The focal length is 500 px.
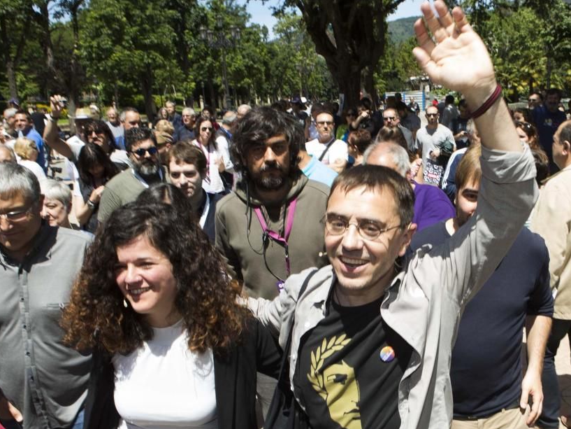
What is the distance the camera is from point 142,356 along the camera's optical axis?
1991mm

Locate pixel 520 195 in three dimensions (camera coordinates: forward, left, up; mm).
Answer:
(1281, -604, 49)

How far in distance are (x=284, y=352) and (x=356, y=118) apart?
8.89 m

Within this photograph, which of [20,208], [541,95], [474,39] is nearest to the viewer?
[474,39]

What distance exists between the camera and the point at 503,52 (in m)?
38.2

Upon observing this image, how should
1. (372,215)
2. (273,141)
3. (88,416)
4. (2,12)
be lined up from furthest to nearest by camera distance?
(2,12), (273,141), (88,416), (372,215)

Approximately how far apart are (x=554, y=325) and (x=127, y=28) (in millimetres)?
27365

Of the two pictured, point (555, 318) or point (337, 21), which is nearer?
point (555, 318)

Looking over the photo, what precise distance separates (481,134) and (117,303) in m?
1.51

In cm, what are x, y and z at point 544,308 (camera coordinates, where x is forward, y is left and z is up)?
(235, -123, -44)

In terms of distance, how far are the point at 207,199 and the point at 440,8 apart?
268 centimetres

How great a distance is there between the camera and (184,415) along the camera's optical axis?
1.90 meters

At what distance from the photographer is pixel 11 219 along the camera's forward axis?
2.35 metres

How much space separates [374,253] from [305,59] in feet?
183

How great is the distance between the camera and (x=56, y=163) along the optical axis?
16217mm

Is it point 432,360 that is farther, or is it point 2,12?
point 2,12

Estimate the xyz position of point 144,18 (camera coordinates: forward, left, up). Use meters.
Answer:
(27.62, 7.65, 10.62)

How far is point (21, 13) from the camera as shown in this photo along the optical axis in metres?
26.7

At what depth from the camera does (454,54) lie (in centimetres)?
130

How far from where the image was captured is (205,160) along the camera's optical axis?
3.74m

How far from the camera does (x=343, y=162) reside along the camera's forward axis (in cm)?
586

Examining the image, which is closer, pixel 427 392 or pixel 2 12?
pixel 427 392

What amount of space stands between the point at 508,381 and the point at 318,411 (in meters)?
1.03
